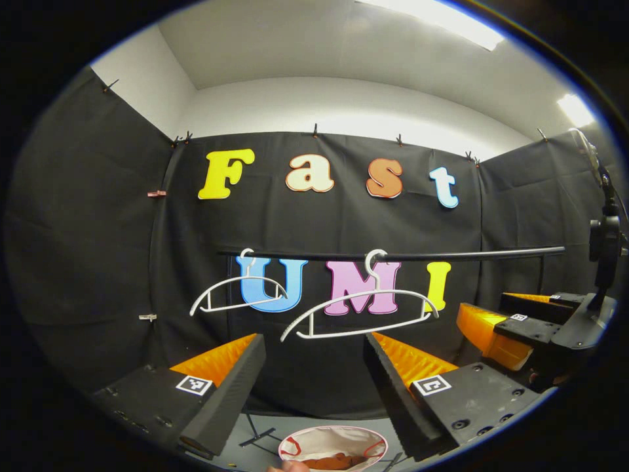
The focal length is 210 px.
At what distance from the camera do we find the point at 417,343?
0.828m

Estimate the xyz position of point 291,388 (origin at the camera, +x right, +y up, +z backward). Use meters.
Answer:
(-0.118, -0.876, -0.792)

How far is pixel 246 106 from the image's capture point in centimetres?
120.0

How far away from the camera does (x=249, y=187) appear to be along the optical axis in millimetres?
952

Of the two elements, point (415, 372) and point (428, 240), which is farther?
point (428, 240)

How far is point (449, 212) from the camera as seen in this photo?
0.927 meters

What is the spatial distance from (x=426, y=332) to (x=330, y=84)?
202.0 cm

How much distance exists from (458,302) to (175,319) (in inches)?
58.27

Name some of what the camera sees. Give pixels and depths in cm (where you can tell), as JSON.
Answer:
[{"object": "black rail", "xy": [394, 257], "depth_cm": 38.5}, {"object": "black stand", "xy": [607, 249]}, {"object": "round white laundry hamper", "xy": [333, 448]}]

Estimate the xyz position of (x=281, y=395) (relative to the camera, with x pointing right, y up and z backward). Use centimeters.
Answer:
(-17.4, -95.1, -78.6)

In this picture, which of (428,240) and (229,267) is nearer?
(229,267)

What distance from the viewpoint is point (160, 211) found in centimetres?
89.1

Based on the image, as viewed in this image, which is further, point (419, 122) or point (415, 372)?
point (419, 122)

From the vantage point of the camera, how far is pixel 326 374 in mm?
803

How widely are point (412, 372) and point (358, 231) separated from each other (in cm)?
85.8

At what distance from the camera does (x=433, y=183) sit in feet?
3.126

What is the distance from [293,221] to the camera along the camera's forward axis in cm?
93.4

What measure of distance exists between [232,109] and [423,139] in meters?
1.361
